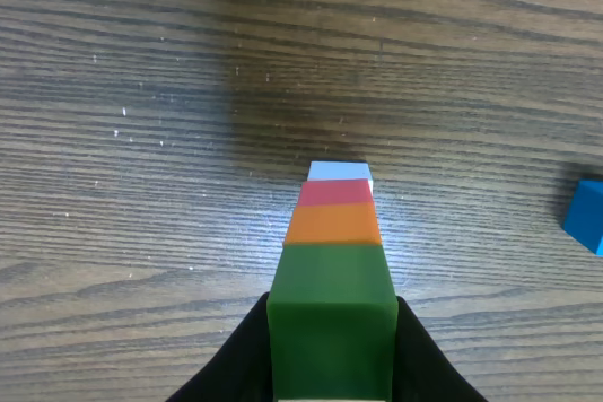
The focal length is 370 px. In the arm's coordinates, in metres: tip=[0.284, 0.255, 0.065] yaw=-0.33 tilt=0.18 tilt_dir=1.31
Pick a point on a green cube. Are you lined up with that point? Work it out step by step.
Green cube: pixel (333, 300)
Going straight down, the gripper lands at: (329, 316)
Error right in the picture ≈ 0.001 m
Error up in the picture ≈ 0.018 m
Picture right, in the arm's axes = (cos(yaw), sin(yaw)) = (cos(-0.33), sin(-0.33)) = (0.946, -0.324)
Picture up, in the arm's axes = (-sin(yaw), cos(yaw)) = (0.324, 0.946)
Move = error right × picture right + error up × picture up = 0.001 × (0.946, -0.324) + 0.018 × (0.324, 0.946) = (0.007, 0.017) m
New position = tip + move = (0.284, 0.255) + (0.007, 0.017) = (0.291, 0.272) m
Distance to move = √(0.007² + 0.017²) = 0.018 m
Lined up (within 0.02 m)? 0.018 < 0.02, so yes
